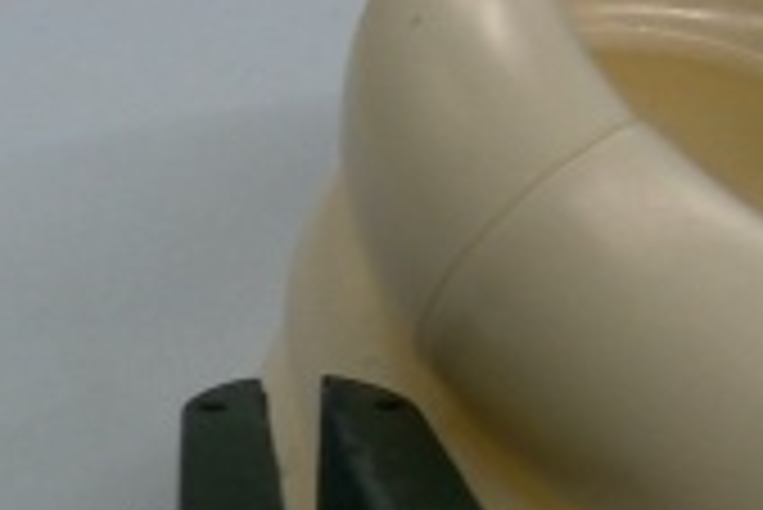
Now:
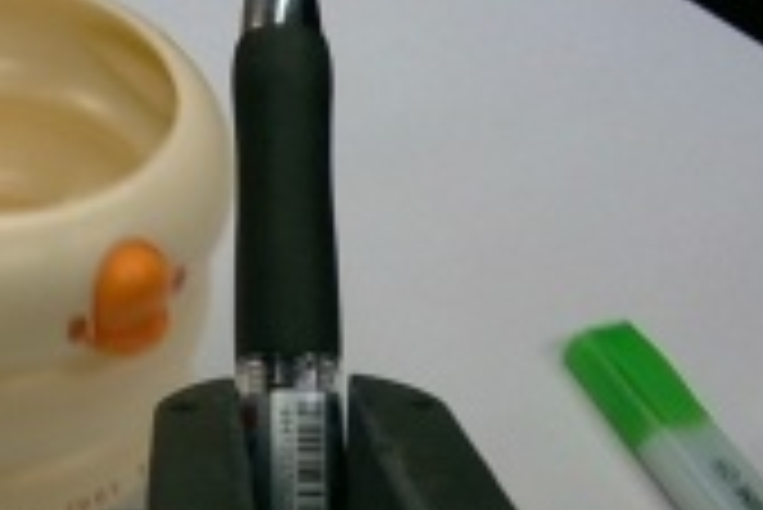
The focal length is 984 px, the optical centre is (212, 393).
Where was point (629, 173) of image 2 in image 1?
out of view
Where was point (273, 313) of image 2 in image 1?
moved
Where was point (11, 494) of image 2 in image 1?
out of view
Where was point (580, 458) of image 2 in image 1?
out of view
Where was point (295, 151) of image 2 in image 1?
moved
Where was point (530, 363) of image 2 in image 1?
out of view
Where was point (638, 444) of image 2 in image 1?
out of view
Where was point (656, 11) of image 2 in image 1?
out of view
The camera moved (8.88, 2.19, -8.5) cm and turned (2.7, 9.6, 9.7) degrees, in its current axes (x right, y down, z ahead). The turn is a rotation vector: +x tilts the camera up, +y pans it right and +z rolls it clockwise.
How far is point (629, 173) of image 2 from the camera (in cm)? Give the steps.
Same point in image 1: out of view, so can't triangulate
Depth ≈ 37.3 cm
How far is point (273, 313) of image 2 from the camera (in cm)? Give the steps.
Same point in image 1: it moved, so can't triangulate
Depth ≈ 9.0 cm
